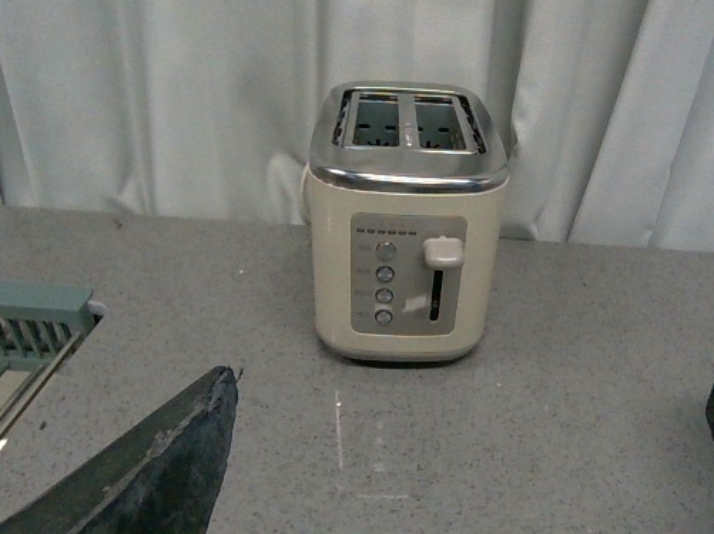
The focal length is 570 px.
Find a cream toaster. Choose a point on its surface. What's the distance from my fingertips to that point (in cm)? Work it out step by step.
Where the fingertips would meet: at (471, 386), depth ≈ 10.2 cm
Cream toaster: at (406, 175), depth ≈ 39.6 cm
Forward = object depth - fingertip depth = 39.6 - 10.2 = 29.4 cm
Right of the fingertips ≈ -1.5 cm
Down from the fingertips ≈ -9.3 cm
Straight-line distance = √(forward² + right² + down²) = √(29.4² + (-1.5)² + (-9.3)²) = 30.9 cm
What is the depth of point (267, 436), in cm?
43.0
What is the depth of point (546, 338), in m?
0.552
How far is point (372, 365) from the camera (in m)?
0.503
